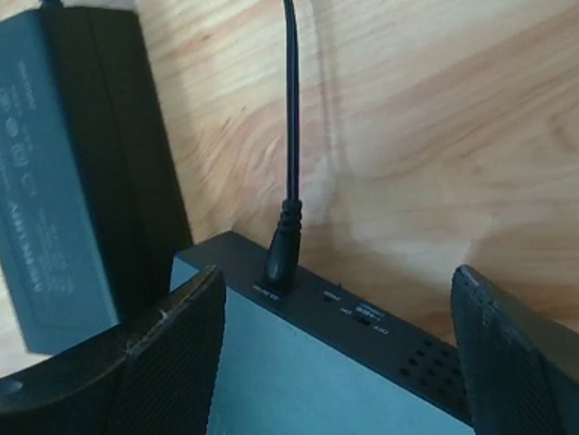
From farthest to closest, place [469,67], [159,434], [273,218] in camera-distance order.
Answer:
[273,218], [469,67], [159,434]

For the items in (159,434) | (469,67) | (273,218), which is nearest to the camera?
(159,434)

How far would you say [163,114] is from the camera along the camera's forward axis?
192mm

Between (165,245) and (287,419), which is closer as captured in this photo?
(287,419)

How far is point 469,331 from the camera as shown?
126 millimetres

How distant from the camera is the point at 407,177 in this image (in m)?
0.149

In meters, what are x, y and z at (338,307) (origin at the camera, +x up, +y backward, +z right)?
(-0.024, -0.161, 0.014)

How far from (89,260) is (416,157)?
0.099m

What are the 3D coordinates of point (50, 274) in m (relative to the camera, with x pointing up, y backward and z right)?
(-0.017, -0.189, -0.074)

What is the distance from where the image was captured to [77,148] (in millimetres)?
169

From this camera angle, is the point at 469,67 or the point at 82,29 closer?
the point at 469,67

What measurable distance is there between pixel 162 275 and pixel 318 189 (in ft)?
0.193

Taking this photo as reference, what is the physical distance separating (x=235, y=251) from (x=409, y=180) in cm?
5.8

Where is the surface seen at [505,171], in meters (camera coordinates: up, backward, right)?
(0.011, -0.134, 0.051)

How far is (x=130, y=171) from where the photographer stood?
0.181 m

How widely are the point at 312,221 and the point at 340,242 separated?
0.010m

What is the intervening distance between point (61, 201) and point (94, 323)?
3.8cm

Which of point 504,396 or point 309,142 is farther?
point 309,142

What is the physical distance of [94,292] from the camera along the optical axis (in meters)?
0.179

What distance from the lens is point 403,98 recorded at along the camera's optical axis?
0.144 meters

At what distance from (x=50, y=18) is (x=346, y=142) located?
0.089 metres

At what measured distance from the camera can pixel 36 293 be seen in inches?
7.73

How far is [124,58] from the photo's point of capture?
0.181 m
